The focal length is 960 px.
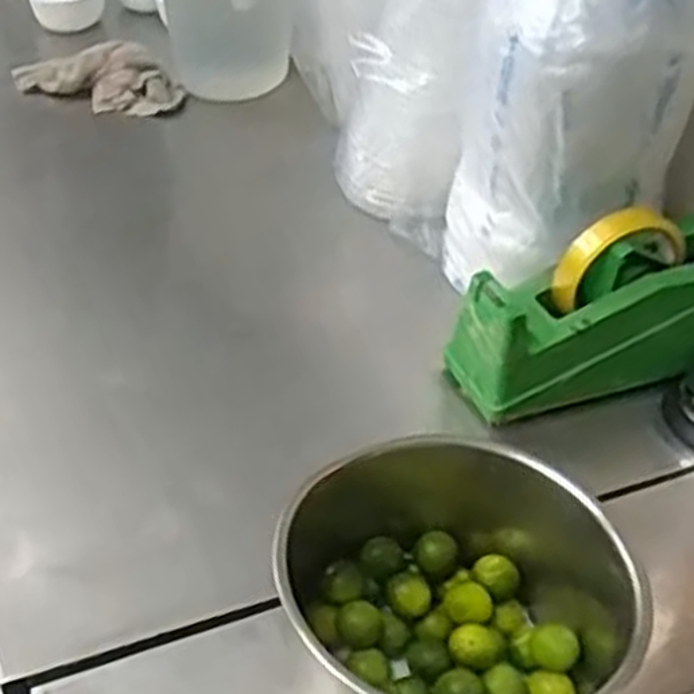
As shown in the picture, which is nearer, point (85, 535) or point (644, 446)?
point (85, 535)

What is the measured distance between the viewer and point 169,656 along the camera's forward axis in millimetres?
562

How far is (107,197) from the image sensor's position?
101.9 cm

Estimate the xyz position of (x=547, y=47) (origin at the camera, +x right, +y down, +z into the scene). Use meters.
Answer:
(0.129, -0.200, 0.696)

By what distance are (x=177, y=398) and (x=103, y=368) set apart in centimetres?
7.8

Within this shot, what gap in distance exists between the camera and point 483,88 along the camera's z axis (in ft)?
2.495

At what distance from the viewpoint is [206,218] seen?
96.8 cm

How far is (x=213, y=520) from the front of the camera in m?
0.652

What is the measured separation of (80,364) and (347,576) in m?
0.321

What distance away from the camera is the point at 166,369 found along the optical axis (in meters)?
0.758

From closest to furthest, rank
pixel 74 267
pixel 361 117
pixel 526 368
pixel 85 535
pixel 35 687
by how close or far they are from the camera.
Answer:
pixel 35 687
pixel 85 535
pixel 526 368
pixel 361 117
pixel 74 267

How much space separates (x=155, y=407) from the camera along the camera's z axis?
735 millimetres

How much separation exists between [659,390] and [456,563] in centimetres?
26.3

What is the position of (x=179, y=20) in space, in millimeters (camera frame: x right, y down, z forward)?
(-211, -401, 1183)

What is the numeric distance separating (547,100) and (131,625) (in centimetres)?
46.0

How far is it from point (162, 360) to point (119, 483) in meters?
0.126

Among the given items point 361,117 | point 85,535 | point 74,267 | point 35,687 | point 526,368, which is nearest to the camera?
point 35,687

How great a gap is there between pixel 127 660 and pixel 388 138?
53.8 centimetres

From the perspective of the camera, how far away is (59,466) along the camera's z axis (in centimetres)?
68.7

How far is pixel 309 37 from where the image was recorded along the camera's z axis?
113.1 cm

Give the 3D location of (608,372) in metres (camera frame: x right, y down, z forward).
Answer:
(0.183, 0.021, 0.746)

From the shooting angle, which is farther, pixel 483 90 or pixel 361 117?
pixel 361 117
